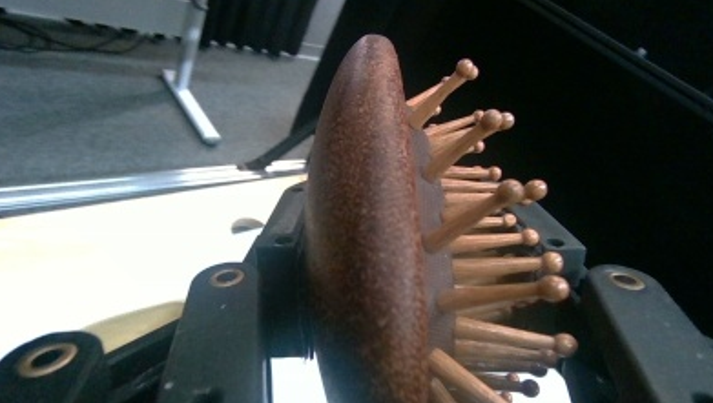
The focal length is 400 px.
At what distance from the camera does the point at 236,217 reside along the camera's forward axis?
500 mm

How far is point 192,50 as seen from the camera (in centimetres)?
159.3

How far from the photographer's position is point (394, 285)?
0.061m

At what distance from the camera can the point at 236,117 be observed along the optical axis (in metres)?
1.775

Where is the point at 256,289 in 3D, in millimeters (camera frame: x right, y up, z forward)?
(-18, -15, 70)

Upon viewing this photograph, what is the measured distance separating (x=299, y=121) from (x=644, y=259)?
1.235m

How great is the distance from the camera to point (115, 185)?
1.232m

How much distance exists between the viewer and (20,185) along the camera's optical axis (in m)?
1.098

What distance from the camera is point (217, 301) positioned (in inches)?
2.62

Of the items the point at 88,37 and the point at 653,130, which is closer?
the point at 653,130

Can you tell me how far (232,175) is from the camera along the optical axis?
147.3 centimetres

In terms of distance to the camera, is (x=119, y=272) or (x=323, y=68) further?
(x=323, y=68)

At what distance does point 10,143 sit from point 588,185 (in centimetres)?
165.5

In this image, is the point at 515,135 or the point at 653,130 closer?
the point at 653,130

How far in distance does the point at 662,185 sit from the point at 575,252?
109.6cm

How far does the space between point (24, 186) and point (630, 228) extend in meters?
1.619

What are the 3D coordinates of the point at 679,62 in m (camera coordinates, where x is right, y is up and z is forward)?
(0.737, 0.317, 0.879)

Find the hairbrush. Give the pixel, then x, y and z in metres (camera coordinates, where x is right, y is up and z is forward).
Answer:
(380,254), at (0.004, -0.008, 0.062)
